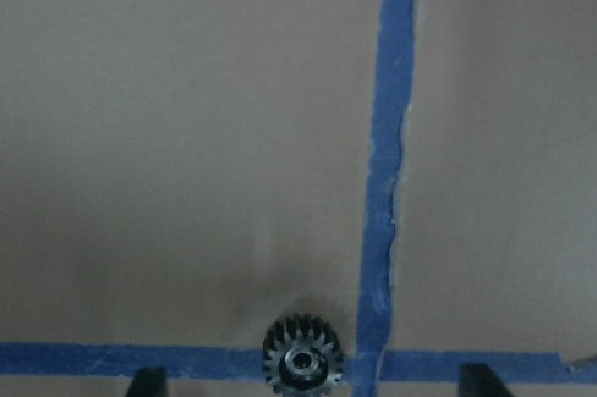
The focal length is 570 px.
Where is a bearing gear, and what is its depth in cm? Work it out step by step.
Pixel: (302, 353)
Edges: (263, 359), (343, 359)
Size in the image = 343 - 263 = 80 px
Actual size ≈ 2.2 cm
Distance = focal length * actual size / size in the image = 570 * 2.2 / 80 = 15.7 cm
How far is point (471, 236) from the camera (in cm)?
15.7
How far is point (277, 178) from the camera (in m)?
0.153
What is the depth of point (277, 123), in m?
0.151
